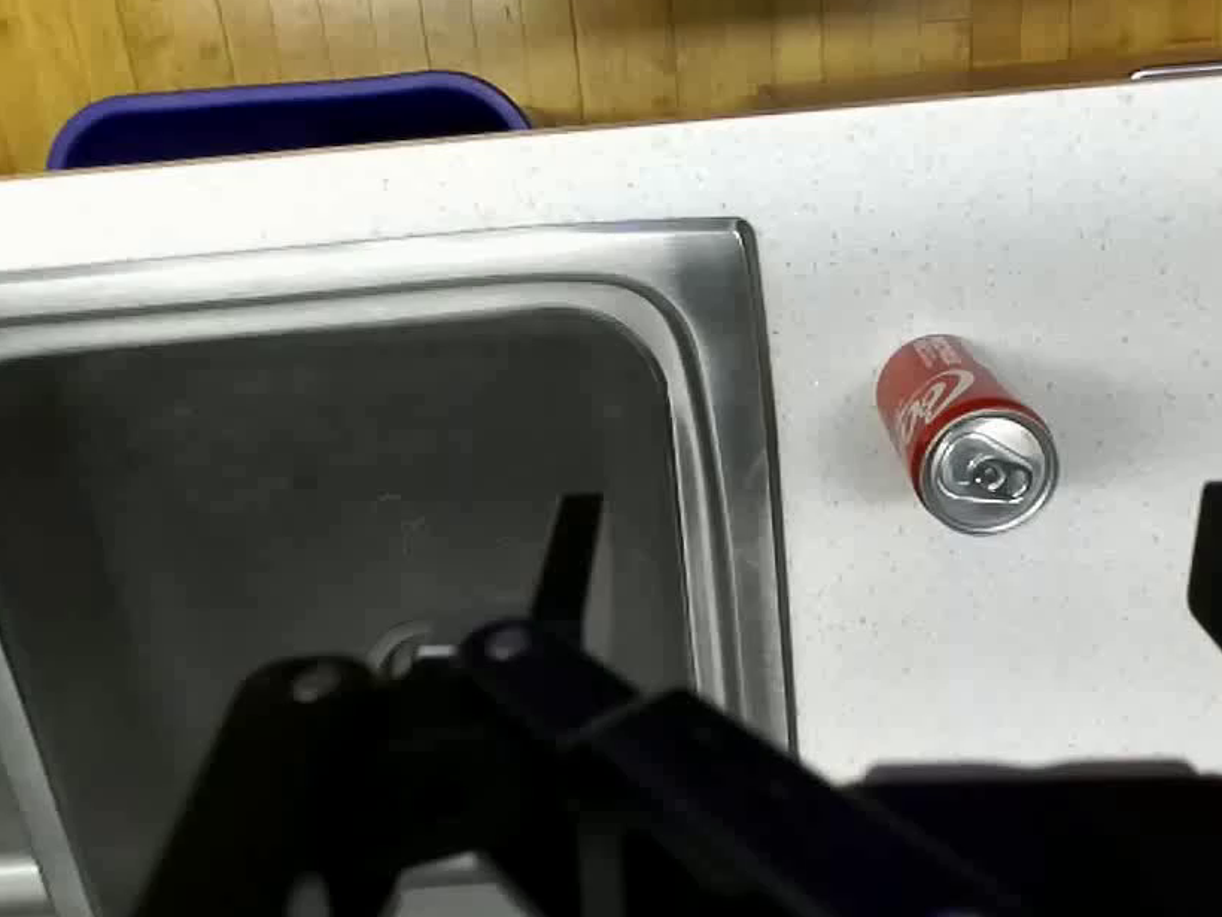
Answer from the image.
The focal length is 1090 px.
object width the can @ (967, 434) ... 5 cm
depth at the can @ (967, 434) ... 42 cm
